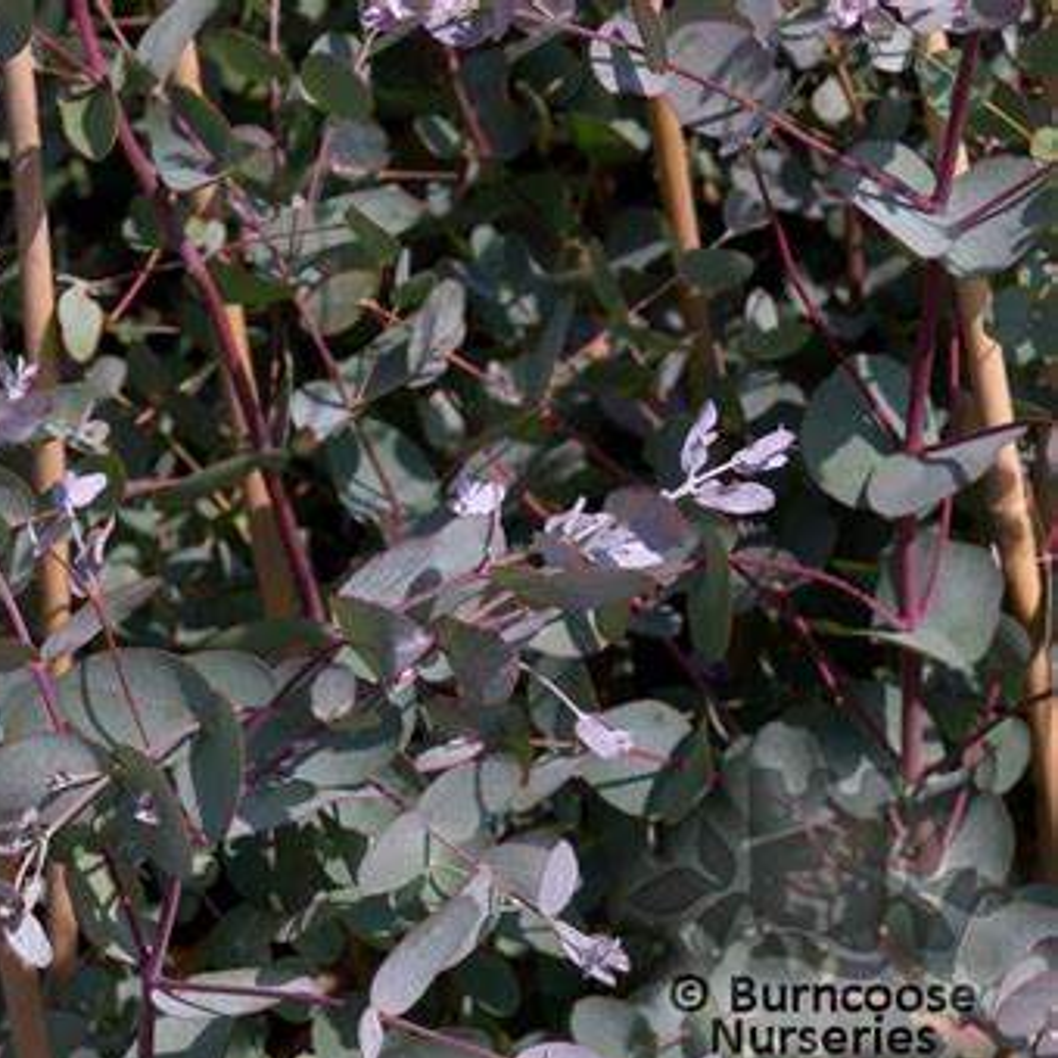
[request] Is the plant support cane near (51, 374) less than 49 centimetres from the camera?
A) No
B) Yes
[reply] A
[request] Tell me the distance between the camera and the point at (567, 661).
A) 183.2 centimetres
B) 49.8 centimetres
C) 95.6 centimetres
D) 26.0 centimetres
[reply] C
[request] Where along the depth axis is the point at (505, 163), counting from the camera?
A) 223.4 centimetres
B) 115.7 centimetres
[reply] B
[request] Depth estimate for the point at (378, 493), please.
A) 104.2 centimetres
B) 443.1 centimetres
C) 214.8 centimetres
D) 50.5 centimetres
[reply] A
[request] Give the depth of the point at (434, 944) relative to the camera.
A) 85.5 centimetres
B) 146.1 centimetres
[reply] A
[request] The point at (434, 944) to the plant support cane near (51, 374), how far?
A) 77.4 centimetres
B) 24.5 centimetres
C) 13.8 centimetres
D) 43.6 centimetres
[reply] B
